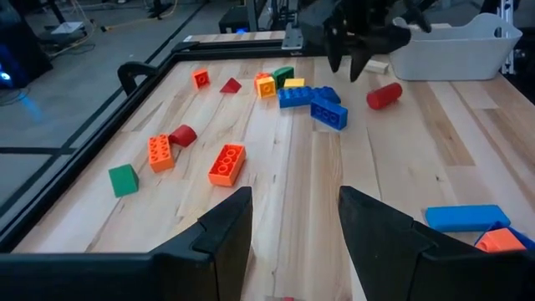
Question: How deep is the orange block seen at (x=226, y=163) relative to the fingertips, in the gripper's pointing direction? I need it in millimetres.
Answer: 253

Question: gripper has to go right for the orange block seen at (x=226, y=163)? Return a boolean.
Answer: false

